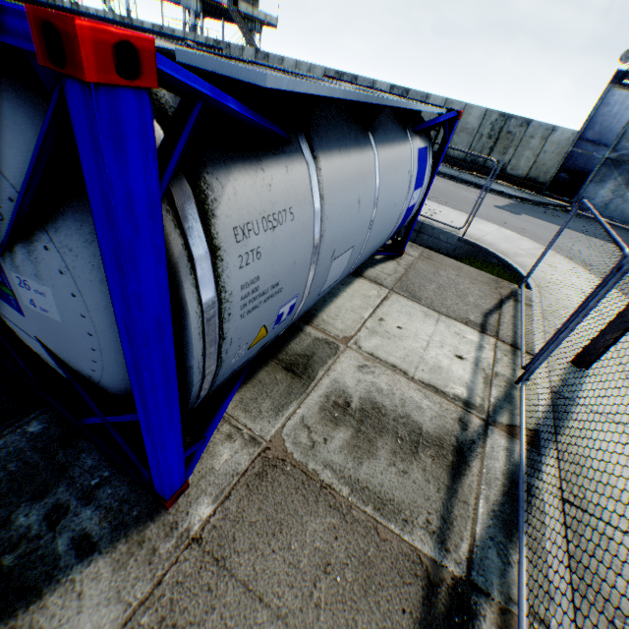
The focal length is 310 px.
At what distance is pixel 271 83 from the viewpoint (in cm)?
167

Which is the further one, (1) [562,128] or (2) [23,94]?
(1) [562,128]

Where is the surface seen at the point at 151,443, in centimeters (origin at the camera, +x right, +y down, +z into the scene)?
(-106, 84, 205)

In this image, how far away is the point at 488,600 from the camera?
2.55 m

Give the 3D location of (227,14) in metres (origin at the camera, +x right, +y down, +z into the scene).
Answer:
(-9.51, -32.82, 34.38)

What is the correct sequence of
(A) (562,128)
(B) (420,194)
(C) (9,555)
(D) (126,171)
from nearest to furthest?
(D) (126,171) < (C) (9,555) < (B) (420,194) < (A) (562,128)

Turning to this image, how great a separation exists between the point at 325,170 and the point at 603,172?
22.3 metres

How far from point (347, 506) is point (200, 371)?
1.91m

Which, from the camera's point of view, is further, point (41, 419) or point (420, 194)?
point (420, 194)

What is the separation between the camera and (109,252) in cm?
123

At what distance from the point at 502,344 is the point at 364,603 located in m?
4.61

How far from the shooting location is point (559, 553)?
295 cm

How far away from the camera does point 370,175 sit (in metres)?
3.62

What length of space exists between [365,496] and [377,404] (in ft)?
3.74

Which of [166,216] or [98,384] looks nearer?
[166,216]

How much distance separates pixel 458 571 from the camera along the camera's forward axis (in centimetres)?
267

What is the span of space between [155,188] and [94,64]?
1.29 feet

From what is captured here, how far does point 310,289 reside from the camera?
326cm

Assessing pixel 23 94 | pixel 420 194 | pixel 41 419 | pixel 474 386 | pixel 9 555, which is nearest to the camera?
pixel 23 94

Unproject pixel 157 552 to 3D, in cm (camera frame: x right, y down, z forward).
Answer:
(-118, 179, 237)

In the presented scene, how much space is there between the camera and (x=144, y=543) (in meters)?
2.39

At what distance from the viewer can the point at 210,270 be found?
183 cm

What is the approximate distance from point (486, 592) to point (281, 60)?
95.8 ft
